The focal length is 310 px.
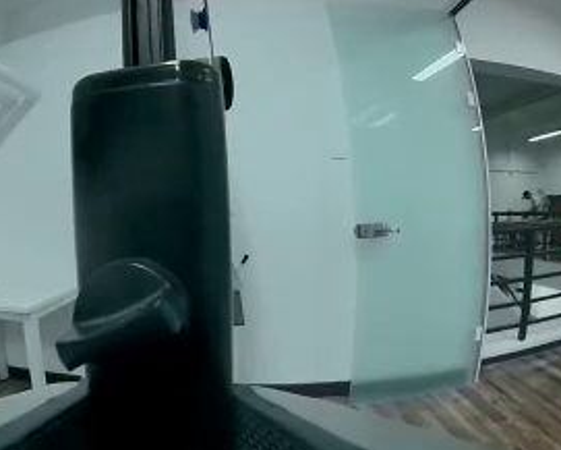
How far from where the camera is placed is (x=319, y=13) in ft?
5.996

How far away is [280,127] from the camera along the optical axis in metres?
1.794

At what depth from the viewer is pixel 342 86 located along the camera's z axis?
1.842 m

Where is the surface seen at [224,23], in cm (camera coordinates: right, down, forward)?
(-26.5, -123.5, 174.1)

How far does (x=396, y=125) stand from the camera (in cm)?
188.6

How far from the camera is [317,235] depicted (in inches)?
72.29

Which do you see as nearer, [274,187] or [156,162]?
[156,162]

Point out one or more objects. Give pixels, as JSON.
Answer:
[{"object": "knob", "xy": [121, 307]}]

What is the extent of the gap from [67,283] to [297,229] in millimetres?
1440

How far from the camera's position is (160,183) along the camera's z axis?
73 mm

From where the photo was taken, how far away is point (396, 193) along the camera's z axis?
1.891m

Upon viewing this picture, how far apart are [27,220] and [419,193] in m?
2.438

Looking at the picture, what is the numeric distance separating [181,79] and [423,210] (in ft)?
6.678

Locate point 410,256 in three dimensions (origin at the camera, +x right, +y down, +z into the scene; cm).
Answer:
(76.9, 17.5, 191.3)

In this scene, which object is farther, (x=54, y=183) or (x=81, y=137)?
(x=54, y=183)

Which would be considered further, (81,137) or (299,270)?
(299,270)

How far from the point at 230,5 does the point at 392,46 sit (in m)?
1.020

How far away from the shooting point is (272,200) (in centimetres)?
179.4
